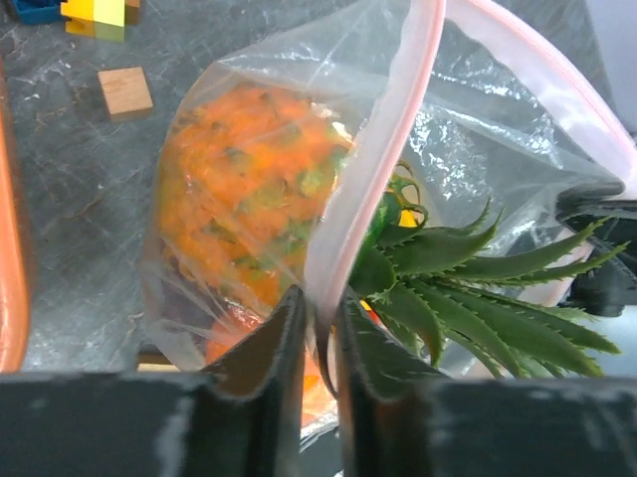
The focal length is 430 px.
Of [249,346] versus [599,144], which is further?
[599,144]

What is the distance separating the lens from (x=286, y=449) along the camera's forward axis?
7.8 centimetres

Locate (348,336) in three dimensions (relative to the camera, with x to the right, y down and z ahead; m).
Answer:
(0.007, 0.022, 0.096)

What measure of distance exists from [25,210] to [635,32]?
2.388 feet

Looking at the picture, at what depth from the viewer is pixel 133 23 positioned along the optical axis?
33.2 cm

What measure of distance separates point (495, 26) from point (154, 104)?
0.28 meters

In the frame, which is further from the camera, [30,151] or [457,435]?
[30,151]

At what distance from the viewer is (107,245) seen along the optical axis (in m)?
0.33

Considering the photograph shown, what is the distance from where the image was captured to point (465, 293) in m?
0.17

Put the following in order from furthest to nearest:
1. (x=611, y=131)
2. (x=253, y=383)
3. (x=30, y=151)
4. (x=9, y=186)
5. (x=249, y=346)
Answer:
(x=30, y=151)
(x=9, y=186)
(x=611, y=131)
(x=249, y=346)
(x=253, y=383)

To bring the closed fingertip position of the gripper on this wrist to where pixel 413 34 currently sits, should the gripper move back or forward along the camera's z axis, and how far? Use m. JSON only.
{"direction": "back", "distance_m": 0.025}

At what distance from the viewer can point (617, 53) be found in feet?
1.92

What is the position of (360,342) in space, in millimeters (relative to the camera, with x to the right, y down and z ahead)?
(9, 22, 92)

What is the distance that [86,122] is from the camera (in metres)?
0.32

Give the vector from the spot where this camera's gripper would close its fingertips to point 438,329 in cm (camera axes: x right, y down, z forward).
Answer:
(4.3, 1.4, 0.5)

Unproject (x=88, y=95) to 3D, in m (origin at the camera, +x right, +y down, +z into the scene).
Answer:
(-0.171, -0.106, 0.321)

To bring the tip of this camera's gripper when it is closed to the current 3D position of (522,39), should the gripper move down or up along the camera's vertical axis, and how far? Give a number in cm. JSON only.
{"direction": "up", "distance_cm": 8.1}

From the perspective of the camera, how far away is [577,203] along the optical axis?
0.546 ft

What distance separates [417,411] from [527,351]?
5.55 inches

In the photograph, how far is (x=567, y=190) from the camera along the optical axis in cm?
17.2

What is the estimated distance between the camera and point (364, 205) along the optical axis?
120 millimetres

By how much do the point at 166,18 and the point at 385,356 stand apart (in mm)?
352

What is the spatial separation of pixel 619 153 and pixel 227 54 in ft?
1.01

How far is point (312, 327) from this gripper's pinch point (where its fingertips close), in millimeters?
24

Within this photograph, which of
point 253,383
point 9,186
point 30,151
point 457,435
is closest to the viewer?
point 457,435

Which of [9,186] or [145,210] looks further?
[145,210]

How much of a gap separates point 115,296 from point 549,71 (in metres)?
0.32
